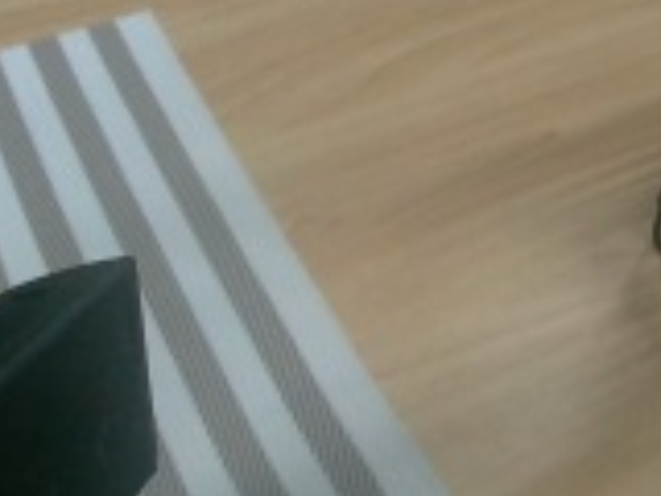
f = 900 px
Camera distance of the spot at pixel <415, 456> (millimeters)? Somewhere near 252 mm.
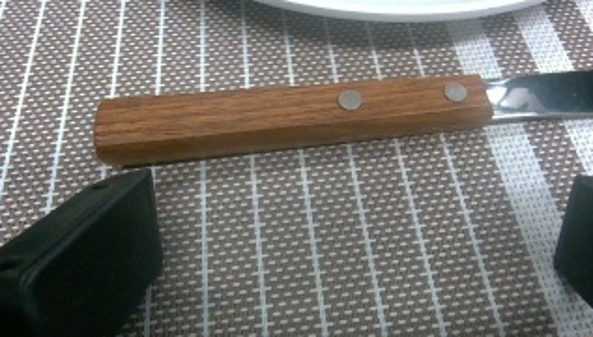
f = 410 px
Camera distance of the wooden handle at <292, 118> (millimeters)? Somewhere near 98 mm.
